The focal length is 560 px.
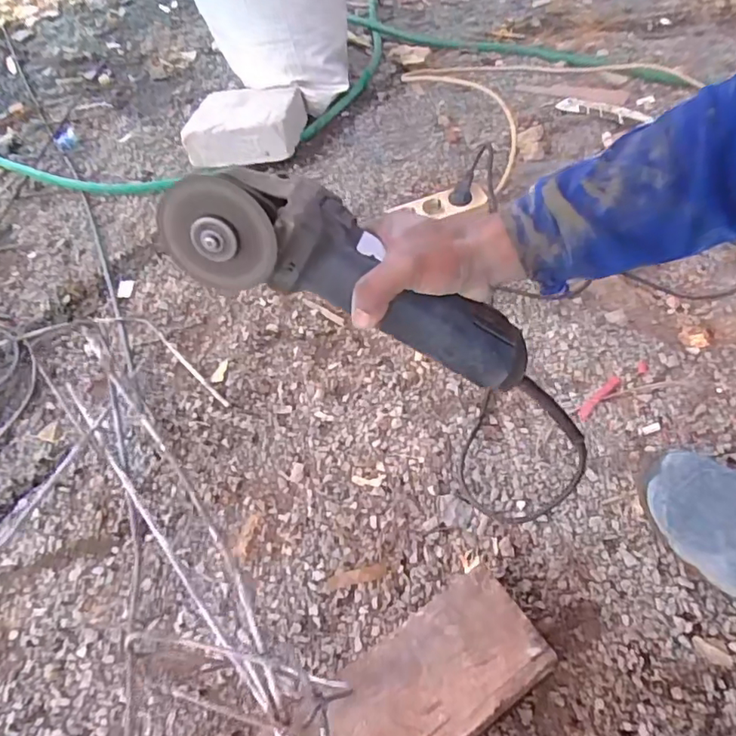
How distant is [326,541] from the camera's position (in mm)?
604

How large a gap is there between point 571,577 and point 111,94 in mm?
1370

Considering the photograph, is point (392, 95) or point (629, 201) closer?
point (629, 201)

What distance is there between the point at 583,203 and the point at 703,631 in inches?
16.13

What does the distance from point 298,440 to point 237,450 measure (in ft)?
0.246

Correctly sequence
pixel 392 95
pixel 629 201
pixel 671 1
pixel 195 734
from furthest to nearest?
pixel 671 1 → pixel 392 95 → pixel 195 734 → pixel 629 201

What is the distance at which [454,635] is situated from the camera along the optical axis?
1.576 ft

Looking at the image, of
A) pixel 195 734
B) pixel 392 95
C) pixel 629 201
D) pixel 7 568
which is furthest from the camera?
pixel 392 95

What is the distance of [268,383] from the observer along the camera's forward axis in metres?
0.758

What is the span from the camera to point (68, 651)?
57.4 cm

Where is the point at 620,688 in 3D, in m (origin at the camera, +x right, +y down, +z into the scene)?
(0.220, 0.276, 0.485)

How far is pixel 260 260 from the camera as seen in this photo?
0.375 meters

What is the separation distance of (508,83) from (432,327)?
98.0cm

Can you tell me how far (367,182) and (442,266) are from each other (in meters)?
0.677

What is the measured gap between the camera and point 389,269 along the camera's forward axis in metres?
0.373

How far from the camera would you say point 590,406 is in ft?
2.152

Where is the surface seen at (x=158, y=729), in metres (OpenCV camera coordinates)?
(-0.184, 0.320, 0.525)

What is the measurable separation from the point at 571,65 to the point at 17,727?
136.4 cm

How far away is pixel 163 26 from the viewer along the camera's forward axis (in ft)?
4.909

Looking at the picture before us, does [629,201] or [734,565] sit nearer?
[629,201]

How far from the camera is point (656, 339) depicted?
0.706 meters

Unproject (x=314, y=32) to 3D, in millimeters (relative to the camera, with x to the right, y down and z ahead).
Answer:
(-100, -642, 1055)
